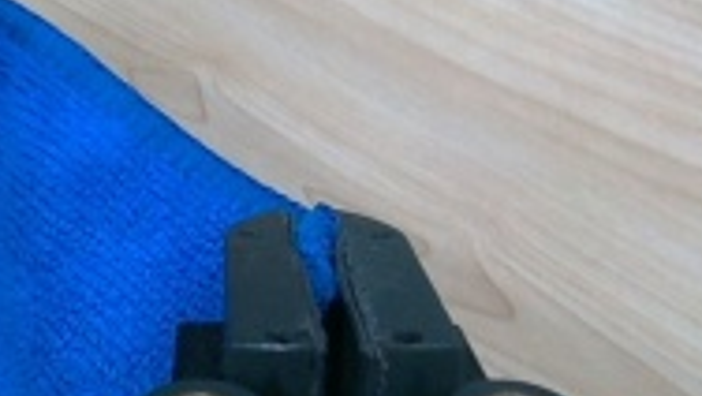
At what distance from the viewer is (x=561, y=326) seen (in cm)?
19.9

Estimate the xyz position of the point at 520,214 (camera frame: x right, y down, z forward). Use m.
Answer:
(0.043, 0.005, 0.218)

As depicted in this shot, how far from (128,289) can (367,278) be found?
0.033 meters

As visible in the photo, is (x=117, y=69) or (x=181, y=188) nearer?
(x=181, y=188)

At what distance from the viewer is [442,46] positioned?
0.830 feet

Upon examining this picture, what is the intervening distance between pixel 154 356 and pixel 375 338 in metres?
0.036

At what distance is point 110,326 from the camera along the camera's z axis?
10.0 cm

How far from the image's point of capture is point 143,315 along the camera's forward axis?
0.322 ft

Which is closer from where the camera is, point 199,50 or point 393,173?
point 393,173

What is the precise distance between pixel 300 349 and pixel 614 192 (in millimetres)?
168

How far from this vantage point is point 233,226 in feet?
0.313

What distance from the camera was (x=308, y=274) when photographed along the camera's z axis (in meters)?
0.087

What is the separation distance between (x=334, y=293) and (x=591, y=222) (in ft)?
0.469

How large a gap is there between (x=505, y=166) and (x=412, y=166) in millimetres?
25

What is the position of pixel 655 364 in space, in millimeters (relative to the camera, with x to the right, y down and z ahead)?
(68, 38, 195)

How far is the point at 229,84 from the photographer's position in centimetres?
24.0

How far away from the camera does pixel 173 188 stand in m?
0.103

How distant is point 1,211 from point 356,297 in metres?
0.072

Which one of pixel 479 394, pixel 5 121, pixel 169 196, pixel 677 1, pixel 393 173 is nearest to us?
pixel 479 394

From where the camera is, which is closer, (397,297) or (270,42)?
(397,297)

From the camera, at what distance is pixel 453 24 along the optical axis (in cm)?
25.9

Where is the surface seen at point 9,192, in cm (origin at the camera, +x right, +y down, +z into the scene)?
(-5.6, -0.1, 12.6)

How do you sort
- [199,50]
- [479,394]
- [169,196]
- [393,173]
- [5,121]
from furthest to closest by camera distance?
[199,50]
[393,173]
[5,121]
[169,196]
[479,394]
